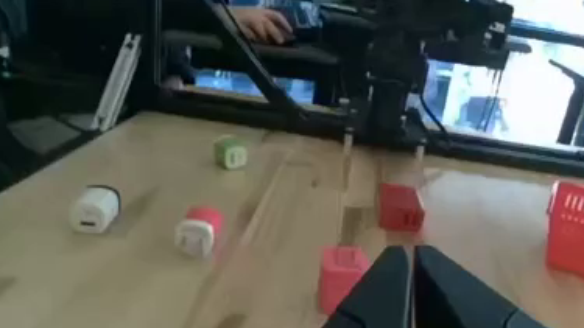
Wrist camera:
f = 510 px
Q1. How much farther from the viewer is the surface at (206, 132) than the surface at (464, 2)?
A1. Roughly 201 millimeters.

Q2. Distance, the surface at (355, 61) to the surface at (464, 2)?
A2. Roughly 433 millimeters.

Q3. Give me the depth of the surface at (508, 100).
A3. Roughly 2955 millimeters.

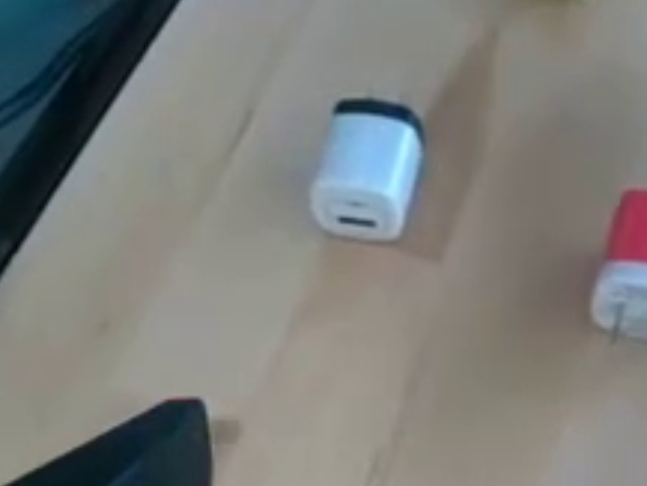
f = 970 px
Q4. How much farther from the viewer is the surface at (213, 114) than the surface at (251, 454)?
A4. Roughly 76 millimeters.

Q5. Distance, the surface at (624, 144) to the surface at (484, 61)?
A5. Roughly 62 millimeters.

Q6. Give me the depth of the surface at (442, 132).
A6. Roughly 338 millimeters.

